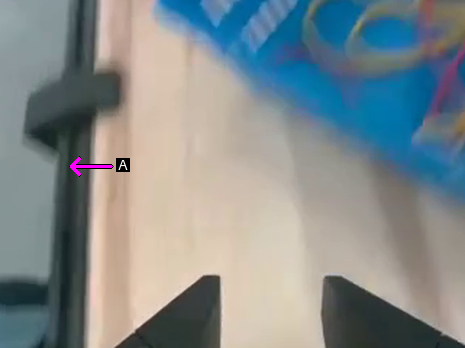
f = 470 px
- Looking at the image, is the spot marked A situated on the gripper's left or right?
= left
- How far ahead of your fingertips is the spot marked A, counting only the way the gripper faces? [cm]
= 13.4
